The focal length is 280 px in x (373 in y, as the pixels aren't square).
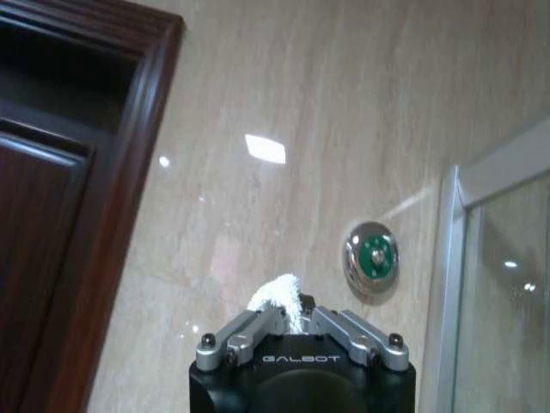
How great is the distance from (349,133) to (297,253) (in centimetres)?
18.5

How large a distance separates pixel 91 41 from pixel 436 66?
0.64 meters

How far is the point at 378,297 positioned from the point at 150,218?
1.292 ft

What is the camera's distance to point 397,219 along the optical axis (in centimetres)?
47.5

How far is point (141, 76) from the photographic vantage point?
0.50 m

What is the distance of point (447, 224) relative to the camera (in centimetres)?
44.9

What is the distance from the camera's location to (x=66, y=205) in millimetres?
586

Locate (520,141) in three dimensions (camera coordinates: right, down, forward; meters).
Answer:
(0.299, -0.065, 0.342)

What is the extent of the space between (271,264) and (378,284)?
0.563 ft

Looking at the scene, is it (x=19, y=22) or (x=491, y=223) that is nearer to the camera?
(x=491, y=223)

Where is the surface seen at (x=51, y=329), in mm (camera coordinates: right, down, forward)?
(-447, 174, 551)

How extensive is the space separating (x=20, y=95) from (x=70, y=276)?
327 mm

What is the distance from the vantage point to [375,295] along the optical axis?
455mm

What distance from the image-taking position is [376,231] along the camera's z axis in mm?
442

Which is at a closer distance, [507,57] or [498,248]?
[498,248]

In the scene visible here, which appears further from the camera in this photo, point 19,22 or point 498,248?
point 19,22

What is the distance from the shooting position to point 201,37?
52.6 cm

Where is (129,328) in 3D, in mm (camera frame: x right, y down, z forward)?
(-240, 141, 452)

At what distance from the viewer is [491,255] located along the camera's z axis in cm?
43.9

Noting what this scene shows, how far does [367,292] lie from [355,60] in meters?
0.32

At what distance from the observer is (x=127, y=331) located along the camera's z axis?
1.479ft
